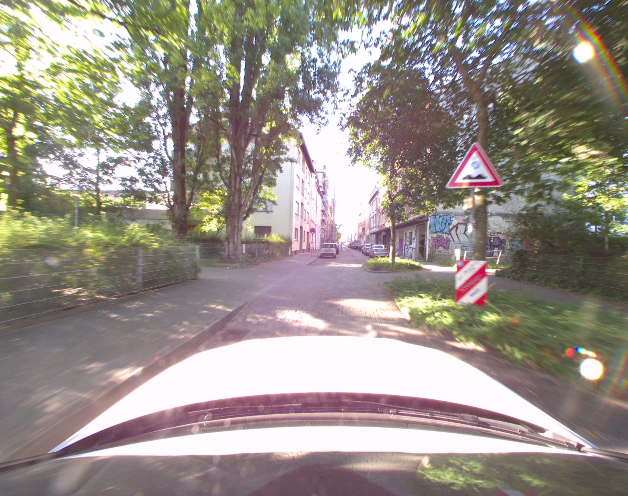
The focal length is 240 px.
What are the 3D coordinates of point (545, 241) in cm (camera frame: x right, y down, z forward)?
(938, -26, 984)

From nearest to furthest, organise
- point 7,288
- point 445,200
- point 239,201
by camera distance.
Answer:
point 7,288 → point 445,200 → point 239,201

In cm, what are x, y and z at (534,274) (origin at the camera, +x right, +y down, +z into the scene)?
(844, 98, 932)

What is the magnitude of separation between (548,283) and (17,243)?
46.0ft

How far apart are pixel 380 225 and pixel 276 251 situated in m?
31.0

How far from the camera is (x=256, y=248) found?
14299mm

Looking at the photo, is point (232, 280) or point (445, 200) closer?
point (445, 200)

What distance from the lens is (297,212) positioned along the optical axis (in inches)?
1058

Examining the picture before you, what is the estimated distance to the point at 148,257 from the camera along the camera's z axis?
660 centimetres

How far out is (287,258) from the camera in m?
19.4

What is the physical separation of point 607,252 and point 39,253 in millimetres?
13598

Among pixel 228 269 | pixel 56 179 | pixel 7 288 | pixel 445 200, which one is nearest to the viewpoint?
pixel 7 288

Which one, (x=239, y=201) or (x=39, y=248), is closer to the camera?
(x=39, y=248)

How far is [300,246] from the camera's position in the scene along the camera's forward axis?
30.6 meters

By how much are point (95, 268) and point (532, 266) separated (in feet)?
47.4

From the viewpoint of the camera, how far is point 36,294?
12.9 feet

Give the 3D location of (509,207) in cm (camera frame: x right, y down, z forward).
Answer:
(1587, -331, 1974)

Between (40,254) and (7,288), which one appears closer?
(7,288)

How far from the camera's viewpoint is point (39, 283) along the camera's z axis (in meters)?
4.12

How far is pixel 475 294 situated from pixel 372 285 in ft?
12.6

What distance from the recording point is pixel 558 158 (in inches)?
167

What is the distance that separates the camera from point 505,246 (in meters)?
19.8

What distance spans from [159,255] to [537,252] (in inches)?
541
